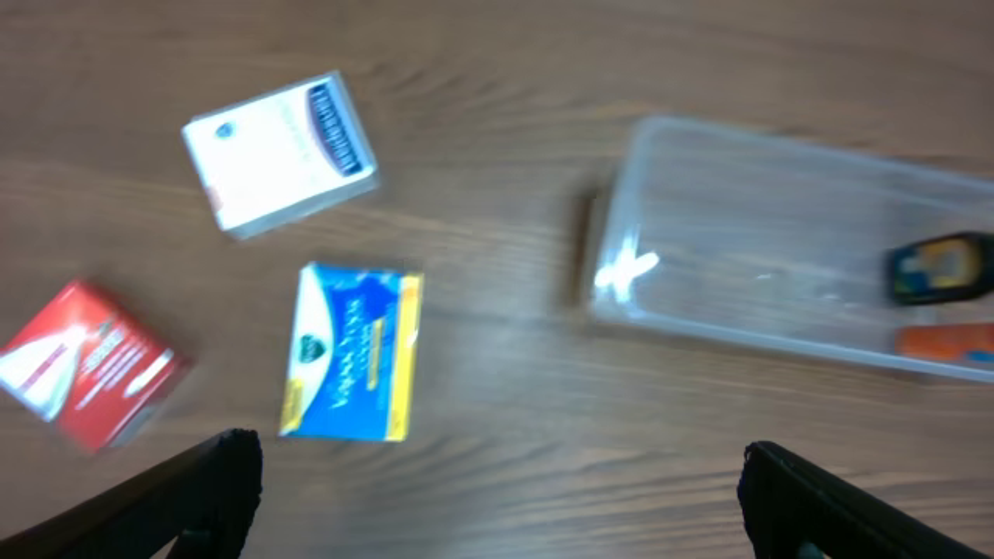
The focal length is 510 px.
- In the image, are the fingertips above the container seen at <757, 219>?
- No.
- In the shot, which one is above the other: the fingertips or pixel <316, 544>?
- In the shot, the fingertips are above pixel <316, 544>.
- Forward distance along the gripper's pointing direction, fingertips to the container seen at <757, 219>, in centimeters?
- Along the tool axis, the container seen at <757, 219> sits beyond the tool tip by 33 centimeters.
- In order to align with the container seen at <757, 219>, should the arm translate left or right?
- The lateral correction needed for the container seen at <757, 219> is to the right.
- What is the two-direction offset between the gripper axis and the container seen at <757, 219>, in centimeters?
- The in-plane displacement from the gripper axis to the container seen at <757, 219> amounts to 22 centimeters right and 7 centimeters down.
